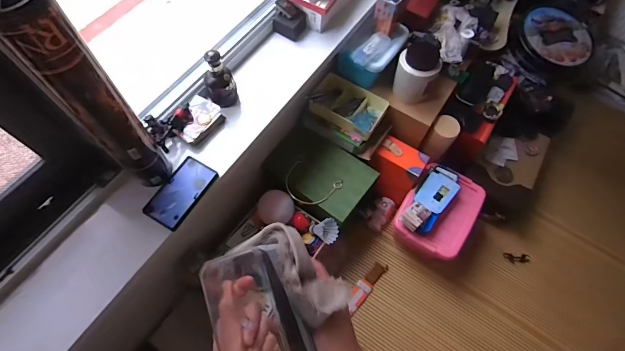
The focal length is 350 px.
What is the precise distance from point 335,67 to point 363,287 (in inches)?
25.30

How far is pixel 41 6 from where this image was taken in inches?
13.41

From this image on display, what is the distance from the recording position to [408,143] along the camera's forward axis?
1031 mm

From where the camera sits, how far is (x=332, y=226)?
0.926m

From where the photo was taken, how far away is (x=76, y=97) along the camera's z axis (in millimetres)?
432

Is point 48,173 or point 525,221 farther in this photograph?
point 525,221

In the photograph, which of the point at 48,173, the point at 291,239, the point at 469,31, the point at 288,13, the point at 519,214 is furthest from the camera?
the point at 519,214

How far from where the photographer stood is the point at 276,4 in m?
0.808

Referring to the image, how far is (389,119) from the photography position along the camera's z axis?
3.244 feet

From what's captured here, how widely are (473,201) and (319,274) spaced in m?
0.760

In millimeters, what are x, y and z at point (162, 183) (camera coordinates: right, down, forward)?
(-283, 15, 663)

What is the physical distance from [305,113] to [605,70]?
1.203 metres

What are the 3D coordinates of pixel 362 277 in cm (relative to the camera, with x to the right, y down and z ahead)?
(15.1, 30.7, 105.8)

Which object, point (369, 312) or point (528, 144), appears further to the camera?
point (528, 144)

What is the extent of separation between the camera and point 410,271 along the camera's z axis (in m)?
1.078

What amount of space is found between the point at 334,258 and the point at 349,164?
0.297m

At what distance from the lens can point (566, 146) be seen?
129.2cm

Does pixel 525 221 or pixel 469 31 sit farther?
pixel 525 221

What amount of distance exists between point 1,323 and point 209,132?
1.583ft

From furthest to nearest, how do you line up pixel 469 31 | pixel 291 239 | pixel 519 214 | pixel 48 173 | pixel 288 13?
pixel 519 214 → pixel 469 31 → pixel 288 13 → pixel 48 173 → pixel 291 239

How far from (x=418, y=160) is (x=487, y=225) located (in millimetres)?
339

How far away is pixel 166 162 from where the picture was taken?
0.666 meters

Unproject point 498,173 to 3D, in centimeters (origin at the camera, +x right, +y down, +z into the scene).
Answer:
(57.9, -0.8, 109.3)
